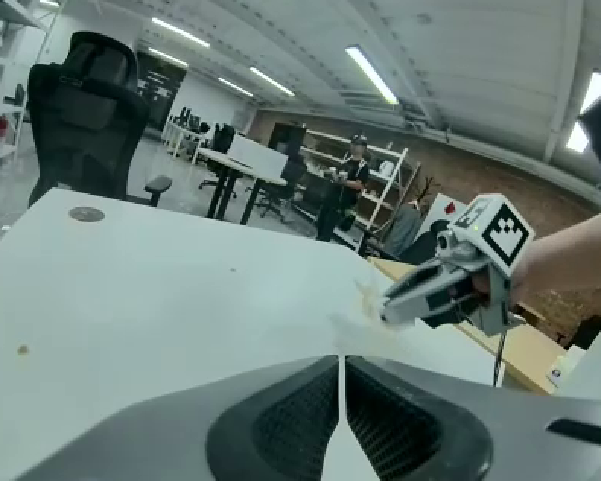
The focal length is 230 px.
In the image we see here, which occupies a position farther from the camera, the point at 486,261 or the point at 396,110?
the point at 396,110

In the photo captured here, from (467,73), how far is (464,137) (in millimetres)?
1222

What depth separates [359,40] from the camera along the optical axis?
2.451 meters

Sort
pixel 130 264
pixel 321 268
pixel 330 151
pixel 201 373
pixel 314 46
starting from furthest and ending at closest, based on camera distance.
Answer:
1. pixel 330 151
2. pixel 314 46
3. pixel 321 268
4. pixel 130 264
5. pixel 201 373

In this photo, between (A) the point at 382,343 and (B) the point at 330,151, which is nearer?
(A) the point at 382,343

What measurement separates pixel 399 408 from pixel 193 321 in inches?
8.69

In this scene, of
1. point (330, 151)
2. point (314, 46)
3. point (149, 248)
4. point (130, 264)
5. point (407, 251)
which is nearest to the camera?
point (130, 264)

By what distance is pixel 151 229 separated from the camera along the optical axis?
361 millimetres

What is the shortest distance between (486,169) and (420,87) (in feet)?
5.462

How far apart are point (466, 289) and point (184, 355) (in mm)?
291

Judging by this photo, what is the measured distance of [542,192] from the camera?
7.351 feet

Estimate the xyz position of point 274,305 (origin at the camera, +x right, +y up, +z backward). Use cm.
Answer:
(-3.7, -9.0, -31.6)

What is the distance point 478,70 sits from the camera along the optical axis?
5.873ft

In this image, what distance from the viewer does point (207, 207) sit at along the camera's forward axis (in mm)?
2975

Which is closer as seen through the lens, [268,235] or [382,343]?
[382,343]

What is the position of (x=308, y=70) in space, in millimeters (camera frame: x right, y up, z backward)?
(54, 3366, -4006)

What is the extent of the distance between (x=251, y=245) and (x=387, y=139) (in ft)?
14.975

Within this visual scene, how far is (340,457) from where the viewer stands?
140 millimetres

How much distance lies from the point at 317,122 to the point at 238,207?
3.553m

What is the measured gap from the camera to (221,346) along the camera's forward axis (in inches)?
8.42

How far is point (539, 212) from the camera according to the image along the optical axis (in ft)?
7.409

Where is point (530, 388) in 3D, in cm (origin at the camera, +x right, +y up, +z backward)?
(53.9, -36.5, -32.6)

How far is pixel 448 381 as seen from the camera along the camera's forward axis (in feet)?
0.223
